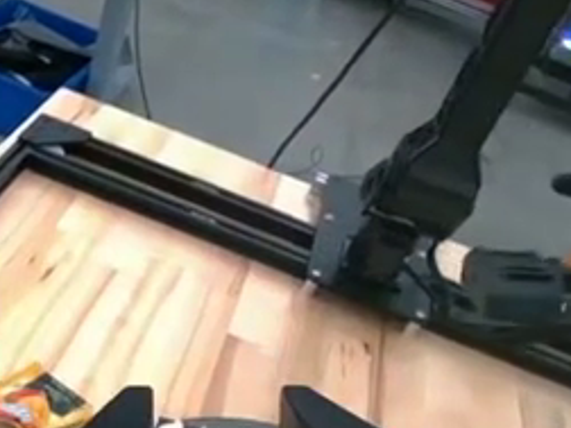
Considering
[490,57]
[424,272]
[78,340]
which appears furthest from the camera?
[424,272]

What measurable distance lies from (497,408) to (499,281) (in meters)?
0.356

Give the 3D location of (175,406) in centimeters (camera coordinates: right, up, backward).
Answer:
(-8.4, -14.8, -54.9)

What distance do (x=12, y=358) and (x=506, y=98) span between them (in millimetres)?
440

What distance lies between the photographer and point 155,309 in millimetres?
628

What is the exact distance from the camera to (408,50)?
4.129 meters

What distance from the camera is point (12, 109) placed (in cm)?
216.9

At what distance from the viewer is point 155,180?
765 millimetres

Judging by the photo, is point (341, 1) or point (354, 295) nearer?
point (354, 295)

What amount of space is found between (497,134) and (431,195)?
3.019 meters

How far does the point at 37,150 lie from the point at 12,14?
6.613 feet

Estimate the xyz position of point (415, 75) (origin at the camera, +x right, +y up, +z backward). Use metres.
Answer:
(0.615, 0.669, -3.886)

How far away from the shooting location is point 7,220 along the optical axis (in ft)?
2.122

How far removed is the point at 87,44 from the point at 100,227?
1972 millimetres

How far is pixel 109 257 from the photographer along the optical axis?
662mm

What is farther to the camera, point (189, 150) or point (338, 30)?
point (338, 30)

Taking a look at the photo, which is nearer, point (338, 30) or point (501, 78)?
point (501, 78)

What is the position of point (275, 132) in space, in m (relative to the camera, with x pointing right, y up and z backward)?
(-0.052, 0.304, -2.875)

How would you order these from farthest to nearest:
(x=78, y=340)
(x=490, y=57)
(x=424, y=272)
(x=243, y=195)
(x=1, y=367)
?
(x=243, y=195)
(x=424, y=272)
(x=490, y=57)
(x=78, y=340)
(x=1, y=367)

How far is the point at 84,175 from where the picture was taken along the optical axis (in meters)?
0.725

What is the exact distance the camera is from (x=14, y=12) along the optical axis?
252.4cm

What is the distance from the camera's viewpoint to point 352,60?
3472 millimetres

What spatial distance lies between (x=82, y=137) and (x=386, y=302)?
1.162ft
